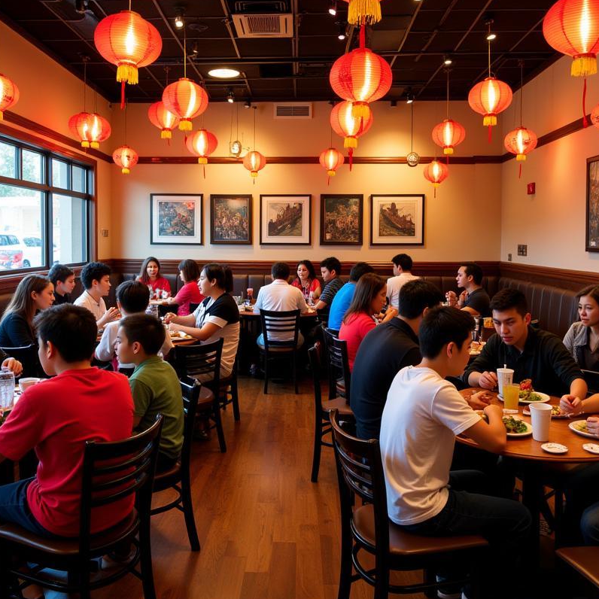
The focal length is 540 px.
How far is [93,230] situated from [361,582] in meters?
7.01

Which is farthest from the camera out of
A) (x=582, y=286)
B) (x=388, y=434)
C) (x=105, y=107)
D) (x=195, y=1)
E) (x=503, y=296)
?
(x=105, y=107)

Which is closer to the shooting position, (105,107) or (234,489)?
(234,489)

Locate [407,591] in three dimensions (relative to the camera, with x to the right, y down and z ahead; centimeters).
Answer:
(38, 103, 196)

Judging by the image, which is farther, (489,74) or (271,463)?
(489,74)

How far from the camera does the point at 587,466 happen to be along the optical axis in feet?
8.57

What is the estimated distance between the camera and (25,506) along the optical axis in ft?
6.47

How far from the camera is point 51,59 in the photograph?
21.3ft

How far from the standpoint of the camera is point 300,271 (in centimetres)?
702

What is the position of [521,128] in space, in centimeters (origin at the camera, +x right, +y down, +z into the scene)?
(247, -192, 615)

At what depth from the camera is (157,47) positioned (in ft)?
11.7

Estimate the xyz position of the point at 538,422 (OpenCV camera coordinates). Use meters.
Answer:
(0.96, 0.50, 2.26)

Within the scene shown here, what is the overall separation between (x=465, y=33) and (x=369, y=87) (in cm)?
255

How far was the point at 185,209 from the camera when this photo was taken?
29.4 feet

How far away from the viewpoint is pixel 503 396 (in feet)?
8.73

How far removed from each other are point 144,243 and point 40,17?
4092 mm

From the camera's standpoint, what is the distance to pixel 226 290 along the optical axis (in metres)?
4.53

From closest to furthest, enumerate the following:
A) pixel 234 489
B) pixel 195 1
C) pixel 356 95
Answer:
pixel 234 489
pixel 356 95
pixel 195 1

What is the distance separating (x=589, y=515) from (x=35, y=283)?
11.3 feet

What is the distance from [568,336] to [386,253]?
17.1 feet

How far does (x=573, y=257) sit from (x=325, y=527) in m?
4.70

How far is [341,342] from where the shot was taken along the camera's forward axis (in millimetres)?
3677

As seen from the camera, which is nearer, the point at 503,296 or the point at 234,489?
the point at 503,296
